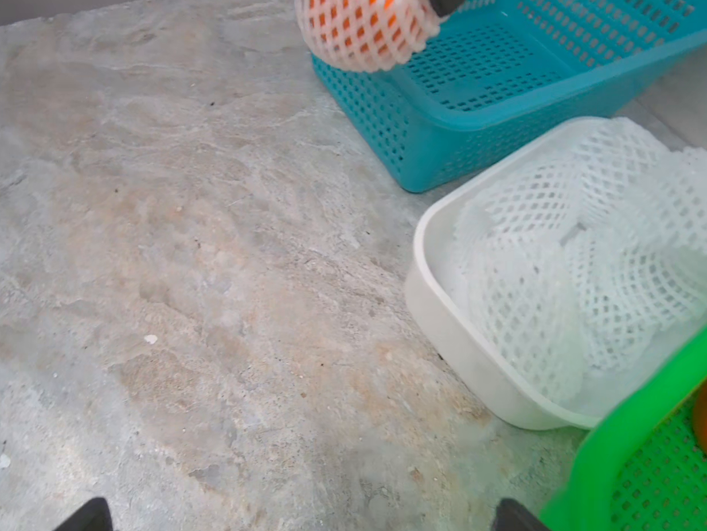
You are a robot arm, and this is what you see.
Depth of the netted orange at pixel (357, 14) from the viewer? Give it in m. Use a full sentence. The estimated depth of the netted orange at pixel (357, 14) from the camera is 0.183m.
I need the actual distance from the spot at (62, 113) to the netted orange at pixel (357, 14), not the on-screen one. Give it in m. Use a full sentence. The straight-line distance between the spot at (62, 113) and the netted orange at pixel (357, 14) is 0.345m.
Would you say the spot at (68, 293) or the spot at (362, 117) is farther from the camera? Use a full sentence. Of the pair the spot at (68, 293) and the spot at (362, 117), the one farther out is the spot at (362, 117).
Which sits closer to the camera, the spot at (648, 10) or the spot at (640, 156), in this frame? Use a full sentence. In this photo, of the spot at (648, 10) and the spot at (640, 156), the one closer to the camera is the spot at (640, 156).
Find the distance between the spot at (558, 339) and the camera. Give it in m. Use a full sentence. The photo places the spot at (558, 339) at a depth of 0.253m.
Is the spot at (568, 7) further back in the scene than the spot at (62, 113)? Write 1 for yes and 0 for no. 1
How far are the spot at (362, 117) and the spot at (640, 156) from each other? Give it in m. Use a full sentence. The Euclidean distance from the spot at (362, 117) to the spot at (640, 156) measures 0.223m.
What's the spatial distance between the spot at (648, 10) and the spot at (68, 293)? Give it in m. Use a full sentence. Between the spot at (648, 10) and the spot at (68, 293), the distance is 0.601m.
